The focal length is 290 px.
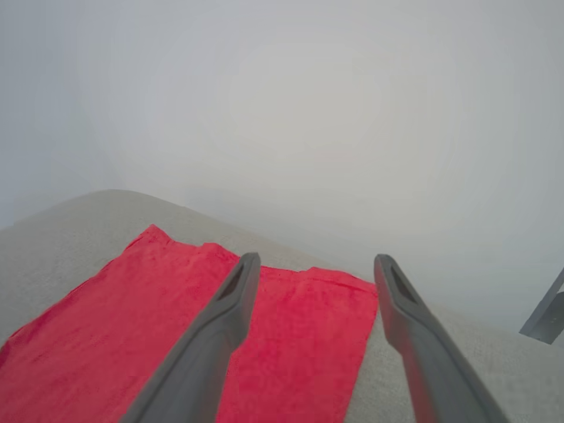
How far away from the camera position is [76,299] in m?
0.33

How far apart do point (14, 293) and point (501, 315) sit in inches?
27.93

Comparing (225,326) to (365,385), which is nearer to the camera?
(225,326)

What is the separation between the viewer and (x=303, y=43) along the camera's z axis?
1.390ft

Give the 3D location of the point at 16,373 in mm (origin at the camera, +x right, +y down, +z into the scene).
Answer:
(-232, 142, 263)

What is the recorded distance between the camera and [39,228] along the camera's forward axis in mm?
445

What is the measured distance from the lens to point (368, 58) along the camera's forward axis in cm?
38.5

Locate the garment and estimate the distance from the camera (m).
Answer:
(114, 329), 0.293 m

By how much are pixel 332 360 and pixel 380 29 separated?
0.39 meters

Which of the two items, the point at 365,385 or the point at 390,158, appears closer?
the point at 365,385

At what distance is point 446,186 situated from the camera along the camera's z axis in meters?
0.41

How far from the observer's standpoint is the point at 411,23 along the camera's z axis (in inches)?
13.25

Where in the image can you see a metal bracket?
[555,316]

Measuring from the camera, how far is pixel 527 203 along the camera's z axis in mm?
363

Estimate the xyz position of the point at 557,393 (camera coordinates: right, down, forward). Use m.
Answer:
(0.244, 0.163, 0.223)

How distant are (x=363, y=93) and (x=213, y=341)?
1.379ft

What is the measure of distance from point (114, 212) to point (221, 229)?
17.5 centimetres

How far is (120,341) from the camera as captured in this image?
0.926 ft

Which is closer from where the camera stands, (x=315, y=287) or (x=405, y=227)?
(x=315, y=287)
